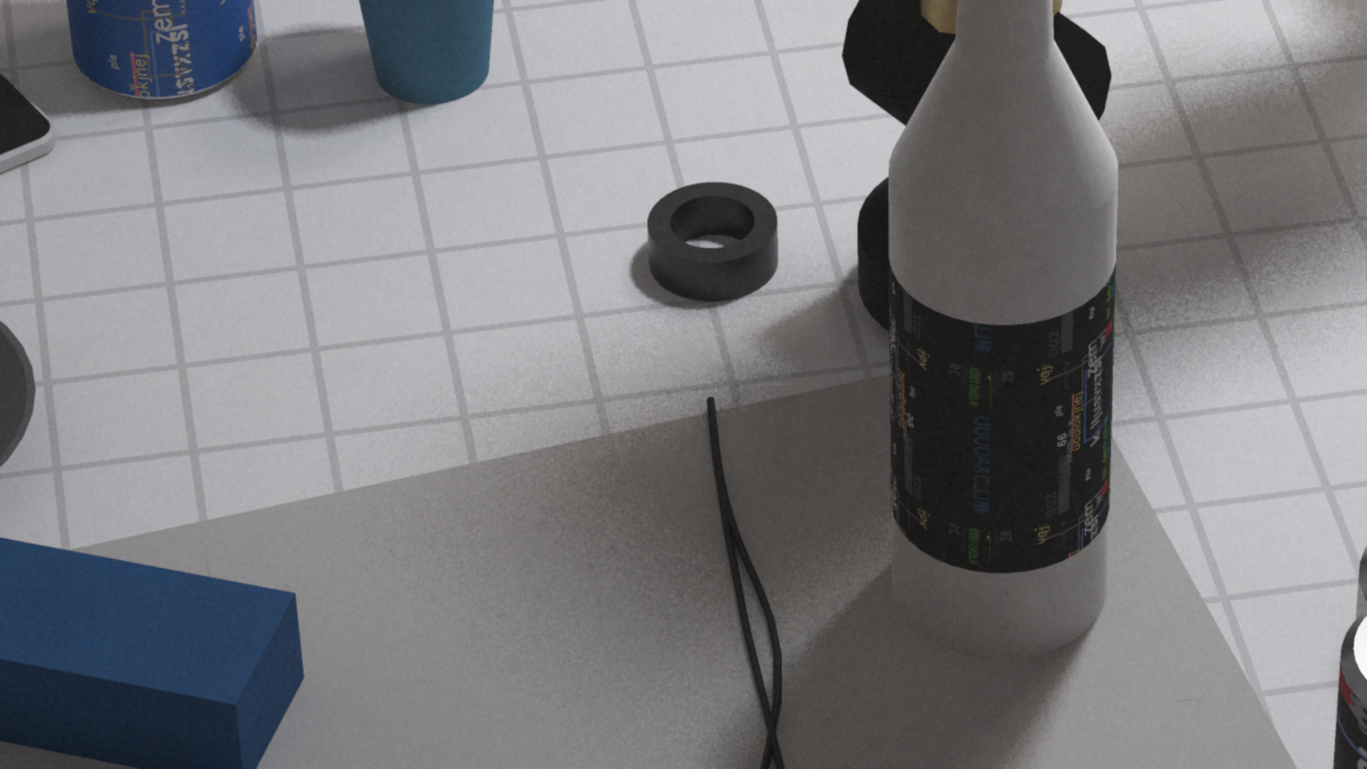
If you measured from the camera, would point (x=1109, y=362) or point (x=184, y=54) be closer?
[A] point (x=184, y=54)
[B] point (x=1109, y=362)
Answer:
[B] point (x=1109, y=362)
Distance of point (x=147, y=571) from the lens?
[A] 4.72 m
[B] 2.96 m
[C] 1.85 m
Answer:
[C] 1.85 m
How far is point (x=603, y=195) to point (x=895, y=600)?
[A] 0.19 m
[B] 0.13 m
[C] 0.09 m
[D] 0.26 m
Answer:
[D] 0.26 m
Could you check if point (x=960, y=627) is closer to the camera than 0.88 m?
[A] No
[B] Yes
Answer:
[A] No
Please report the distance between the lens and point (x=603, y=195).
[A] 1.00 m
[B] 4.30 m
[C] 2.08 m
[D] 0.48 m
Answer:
[C] 2.08 m
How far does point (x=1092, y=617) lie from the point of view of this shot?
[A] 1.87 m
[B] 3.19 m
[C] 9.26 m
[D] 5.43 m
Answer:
[A] 1.87 m
